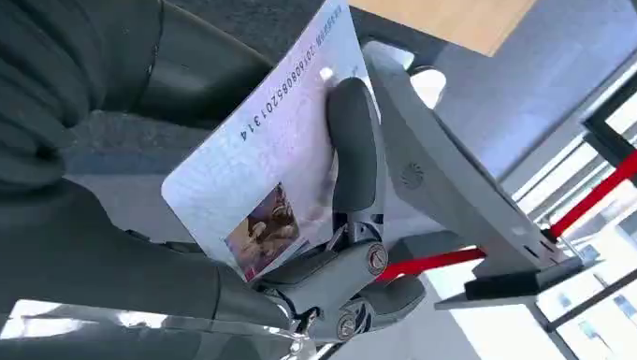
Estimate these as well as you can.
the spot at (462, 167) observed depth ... 1.3 meters
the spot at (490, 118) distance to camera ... 2.5 meters
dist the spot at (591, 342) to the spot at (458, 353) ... 1.3 meters
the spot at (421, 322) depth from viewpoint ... 3.1 meters
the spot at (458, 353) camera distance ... 2.9 meters
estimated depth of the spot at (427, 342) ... 3.0 meters
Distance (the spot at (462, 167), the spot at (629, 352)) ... 2.8 meters
